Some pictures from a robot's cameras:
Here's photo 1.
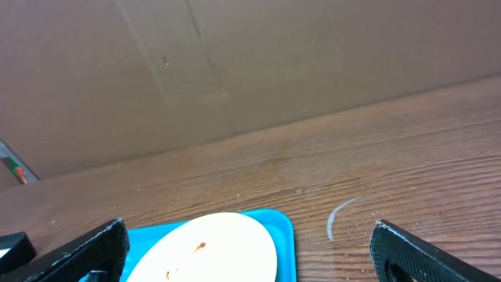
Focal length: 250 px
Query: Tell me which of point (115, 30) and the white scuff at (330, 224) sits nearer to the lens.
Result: the white scuff at (330, 224)
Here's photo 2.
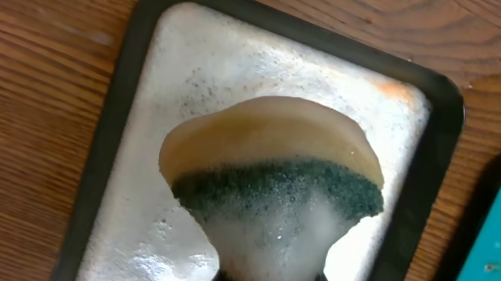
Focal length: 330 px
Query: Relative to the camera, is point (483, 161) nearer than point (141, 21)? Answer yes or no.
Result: no
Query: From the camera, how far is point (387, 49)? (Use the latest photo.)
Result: around 208 millimeters
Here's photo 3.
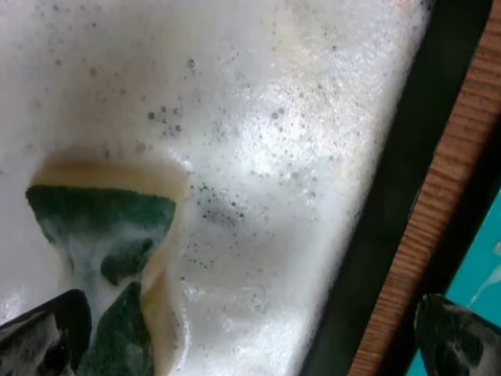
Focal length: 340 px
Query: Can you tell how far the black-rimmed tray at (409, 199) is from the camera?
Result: around 129 millimeters
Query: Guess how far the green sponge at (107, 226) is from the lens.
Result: around 122 millimeters
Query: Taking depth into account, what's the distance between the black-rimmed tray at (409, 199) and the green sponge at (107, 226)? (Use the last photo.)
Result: around 113 millimeters
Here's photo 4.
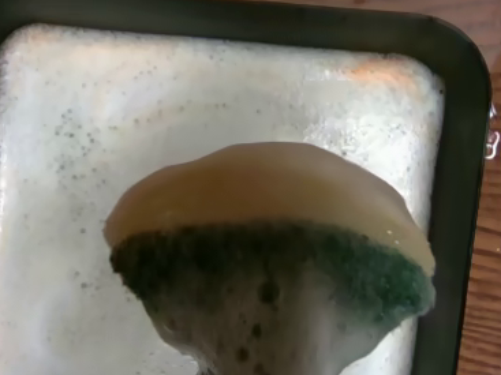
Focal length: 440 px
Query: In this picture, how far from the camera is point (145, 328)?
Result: around 175 millimeters
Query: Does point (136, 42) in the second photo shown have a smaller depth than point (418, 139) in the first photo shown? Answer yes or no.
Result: yes
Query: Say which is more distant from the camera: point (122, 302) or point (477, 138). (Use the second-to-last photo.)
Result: point (477, 138)
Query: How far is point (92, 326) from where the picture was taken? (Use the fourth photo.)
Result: around 176 millimeters
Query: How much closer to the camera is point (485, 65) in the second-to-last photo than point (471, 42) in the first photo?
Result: 326 millimeters
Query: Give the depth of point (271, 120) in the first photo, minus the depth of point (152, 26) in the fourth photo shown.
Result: 457 millimeters
